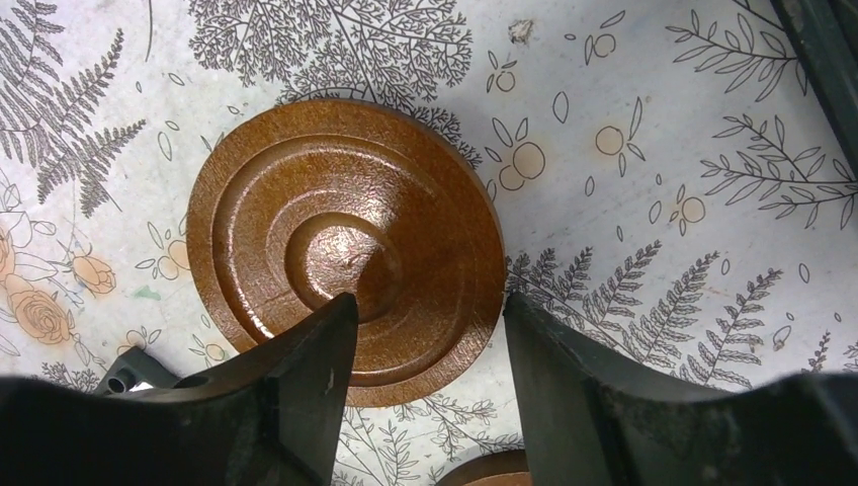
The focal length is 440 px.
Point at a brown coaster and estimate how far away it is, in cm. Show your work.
Location: (341, 207)
Endpoints: (200, 174), (497, 318)
Apparent size = √((497 − 200)² + (318 − 174)²) = 330 px
Physical size ≈ 10.6 cm
Distance = focal length × physical size ÷ apparent size = 440 × 10.6 ÷ 330 = 14.1 cm
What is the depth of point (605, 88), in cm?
12.5
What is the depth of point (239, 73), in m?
0.140
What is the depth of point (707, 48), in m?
0.118
